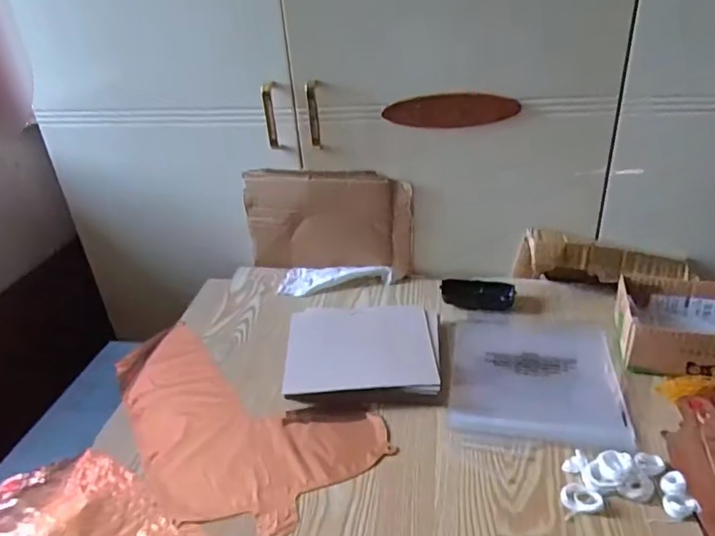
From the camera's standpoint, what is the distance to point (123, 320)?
1159mm

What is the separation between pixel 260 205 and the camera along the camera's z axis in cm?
91.8

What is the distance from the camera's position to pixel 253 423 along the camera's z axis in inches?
25.58

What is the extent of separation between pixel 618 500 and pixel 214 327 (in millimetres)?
576

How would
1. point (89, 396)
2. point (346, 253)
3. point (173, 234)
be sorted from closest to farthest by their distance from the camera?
point (89, 396) → point (346, 253) → point (173, 234)

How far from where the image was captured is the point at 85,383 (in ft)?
2.51

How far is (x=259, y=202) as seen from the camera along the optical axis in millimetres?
916

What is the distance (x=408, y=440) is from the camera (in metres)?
0.61

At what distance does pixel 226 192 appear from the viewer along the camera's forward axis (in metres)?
1.21

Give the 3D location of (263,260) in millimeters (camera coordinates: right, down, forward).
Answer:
(-169, -14, 972)

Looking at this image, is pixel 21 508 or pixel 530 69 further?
pixel 530 69

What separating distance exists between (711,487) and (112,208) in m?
1.08

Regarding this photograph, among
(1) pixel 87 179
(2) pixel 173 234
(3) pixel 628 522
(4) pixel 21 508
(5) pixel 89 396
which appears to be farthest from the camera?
(2) pixel 173 234

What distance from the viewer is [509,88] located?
3.670 feet

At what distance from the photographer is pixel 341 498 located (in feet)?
1.83

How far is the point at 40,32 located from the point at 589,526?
3.778ft

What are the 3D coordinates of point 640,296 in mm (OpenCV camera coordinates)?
(397, 40, 760)

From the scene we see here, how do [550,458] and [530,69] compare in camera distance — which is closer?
[550,458]

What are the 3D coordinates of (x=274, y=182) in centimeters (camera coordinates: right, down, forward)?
(-13.6, -14.1, 89.1)

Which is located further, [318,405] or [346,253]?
[346,253]

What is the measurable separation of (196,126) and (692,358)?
0.97 metres

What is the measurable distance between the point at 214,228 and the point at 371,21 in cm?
56.0

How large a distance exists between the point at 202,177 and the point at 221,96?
0.635 feet
